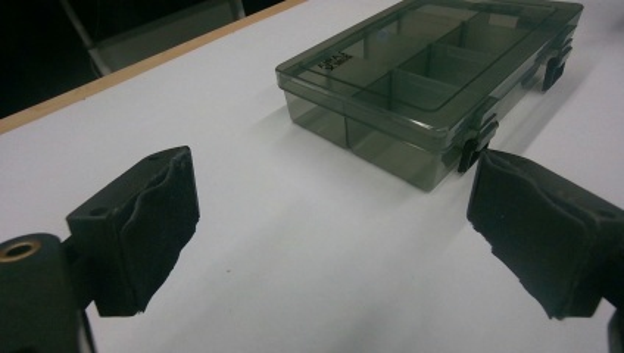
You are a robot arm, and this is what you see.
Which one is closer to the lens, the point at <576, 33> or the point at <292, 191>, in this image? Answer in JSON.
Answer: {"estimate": "point at <292, 191>"}
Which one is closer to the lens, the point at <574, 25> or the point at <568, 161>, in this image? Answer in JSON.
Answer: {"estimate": "point at <568, 161>"}
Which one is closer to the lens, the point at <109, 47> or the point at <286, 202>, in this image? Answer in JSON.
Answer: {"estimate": "point at <286, 202>"}
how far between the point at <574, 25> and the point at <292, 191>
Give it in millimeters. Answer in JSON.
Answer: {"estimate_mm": 239}
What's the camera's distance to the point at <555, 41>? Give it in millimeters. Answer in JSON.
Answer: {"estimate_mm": 220}
